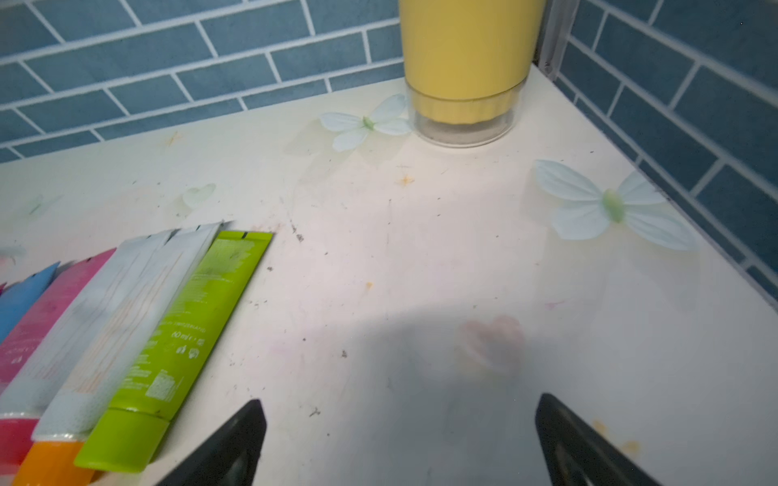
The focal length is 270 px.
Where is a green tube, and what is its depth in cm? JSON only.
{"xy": [202, 327], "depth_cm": 17.2}
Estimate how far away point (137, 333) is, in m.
0.17
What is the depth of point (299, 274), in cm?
20.8
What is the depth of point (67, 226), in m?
0.29
